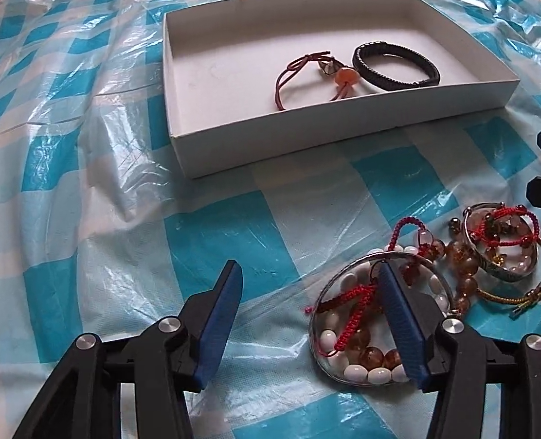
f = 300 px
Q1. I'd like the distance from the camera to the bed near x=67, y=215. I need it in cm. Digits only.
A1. 15.3

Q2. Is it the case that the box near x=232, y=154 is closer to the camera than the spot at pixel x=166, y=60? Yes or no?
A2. yes

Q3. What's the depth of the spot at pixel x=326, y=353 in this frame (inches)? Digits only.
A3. 4.7

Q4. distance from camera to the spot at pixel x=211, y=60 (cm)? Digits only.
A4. 23.1

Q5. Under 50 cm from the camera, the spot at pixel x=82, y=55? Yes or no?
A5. yes

